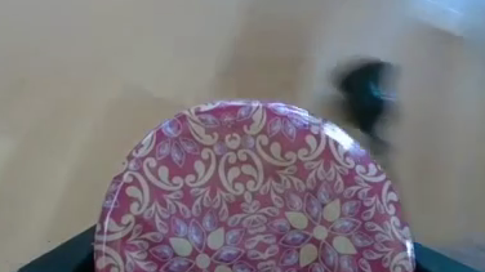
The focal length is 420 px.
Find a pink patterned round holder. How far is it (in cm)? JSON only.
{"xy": [253, 246], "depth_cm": 7.8}
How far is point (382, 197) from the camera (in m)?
0.080
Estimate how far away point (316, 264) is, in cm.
7.7
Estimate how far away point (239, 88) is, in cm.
24.0
